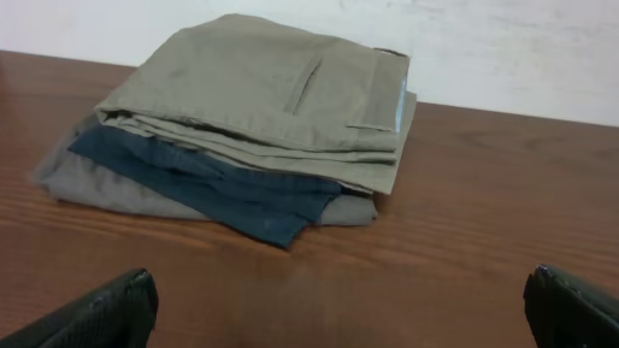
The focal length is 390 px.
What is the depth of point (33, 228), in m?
0.31
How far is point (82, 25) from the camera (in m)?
0.58
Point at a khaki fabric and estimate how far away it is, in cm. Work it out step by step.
Pixel: (289, 92)
Opposite edges: (136, 71), (398, 105)
Apparent size = sqrt((398 - 136)**2 + (105 - 71)**2) = 264 px
Actual size ~ 26.9 cm
Distance from the camera = focal length * actual size / apparent size = 390 * 26.9 / 264 = 39.7 cm
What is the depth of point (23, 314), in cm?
25.0
